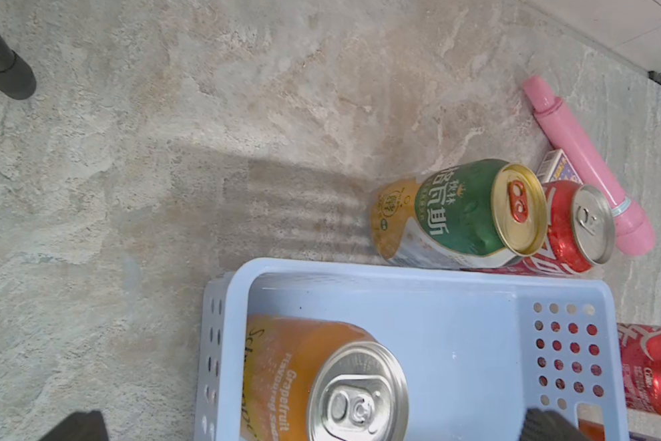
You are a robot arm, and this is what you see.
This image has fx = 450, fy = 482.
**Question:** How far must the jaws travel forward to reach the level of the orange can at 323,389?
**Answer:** 6.2 centimeters.

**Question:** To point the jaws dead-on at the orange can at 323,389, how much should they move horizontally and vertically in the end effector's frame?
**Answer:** Right 0.3 centimeters, down 6.7 centimeters.

